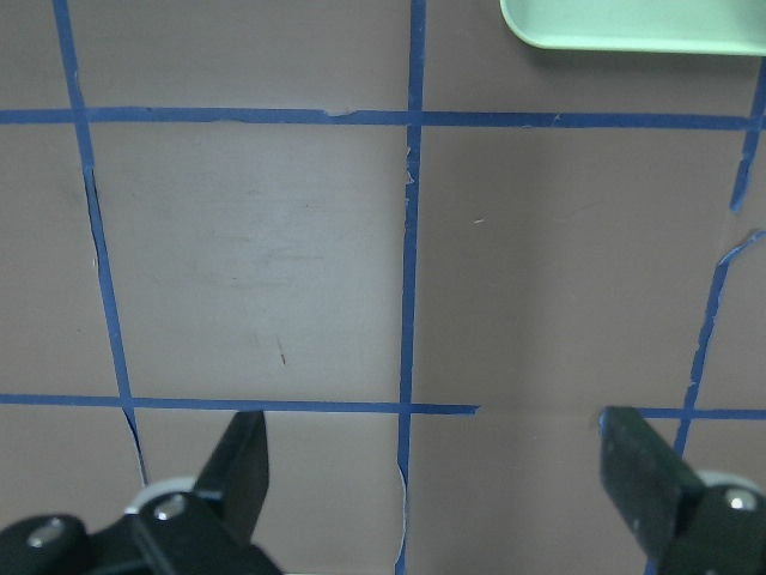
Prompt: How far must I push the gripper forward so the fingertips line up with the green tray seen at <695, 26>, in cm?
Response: 25.4

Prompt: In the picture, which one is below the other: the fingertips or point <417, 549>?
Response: point <417, 549>

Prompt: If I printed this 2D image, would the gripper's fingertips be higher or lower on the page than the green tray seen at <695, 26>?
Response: lower

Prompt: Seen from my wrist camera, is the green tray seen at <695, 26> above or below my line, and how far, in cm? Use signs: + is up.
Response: +16.3

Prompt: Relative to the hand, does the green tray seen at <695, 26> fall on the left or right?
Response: right

